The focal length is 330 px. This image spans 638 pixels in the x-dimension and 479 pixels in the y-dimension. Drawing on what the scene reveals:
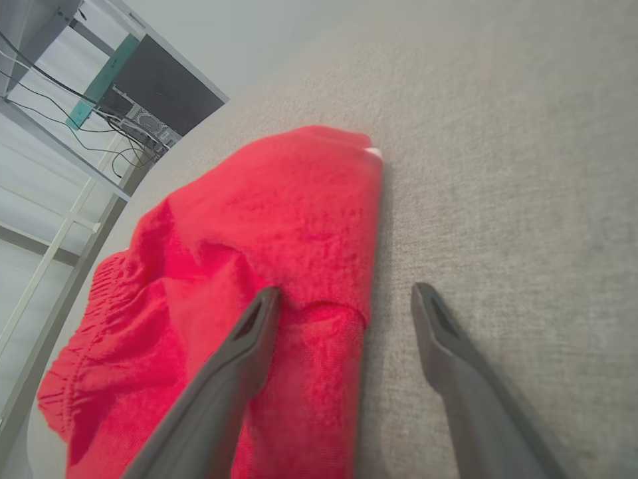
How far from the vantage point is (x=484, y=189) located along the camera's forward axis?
11.1 cm

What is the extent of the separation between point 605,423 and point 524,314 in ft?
0.095

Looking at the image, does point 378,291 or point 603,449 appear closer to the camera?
point 603,449

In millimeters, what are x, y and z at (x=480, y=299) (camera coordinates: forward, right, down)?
(96, 49, 18)

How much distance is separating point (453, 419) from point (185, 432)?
0.186ft

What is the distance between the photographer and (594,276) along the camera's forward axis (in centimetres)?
7.8

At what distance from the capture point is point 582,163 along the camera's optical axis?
92 millimetres

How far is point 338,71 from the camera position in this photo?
240mm

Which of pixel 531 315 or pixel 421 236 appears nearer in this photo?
pixel 531 315

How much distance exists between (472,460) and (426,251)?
0.223ft

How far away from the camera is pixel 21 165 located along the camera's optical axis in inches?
58.28

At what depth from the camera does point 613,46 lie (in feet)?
0.335

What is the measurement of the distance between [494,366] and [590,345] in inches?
0.92

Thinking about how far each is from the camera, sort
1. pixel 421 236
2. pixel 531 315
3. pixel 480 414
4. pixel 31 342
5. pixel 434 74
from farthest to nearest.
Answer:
pixel 31 342 → pixel 434 74 → pixel 421 236 → pixel 531 315 → pixel 480 414

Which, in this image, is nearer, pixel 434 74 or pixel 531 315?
pixel 531 315

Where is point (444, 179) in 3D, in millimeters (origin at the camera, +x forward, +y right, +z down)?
(126, 50, -24)

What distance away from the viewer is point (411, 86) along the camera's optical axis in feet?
0.564

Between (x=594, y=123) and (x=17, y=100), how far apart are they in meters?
1.478

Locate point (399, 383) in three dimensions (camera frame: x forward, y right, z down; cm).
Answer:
(10.2, 2.6, 4.6)

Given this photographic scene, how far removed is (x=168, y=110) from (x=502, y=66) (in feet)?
3.907

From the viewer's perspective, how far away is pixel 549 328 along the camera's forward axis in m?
0.080

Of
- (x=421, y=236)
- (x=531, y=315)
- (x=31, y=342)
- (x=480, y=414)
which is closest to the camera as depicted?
(x=480, y=414)

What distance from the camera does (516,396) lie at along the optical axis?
0.259 feet
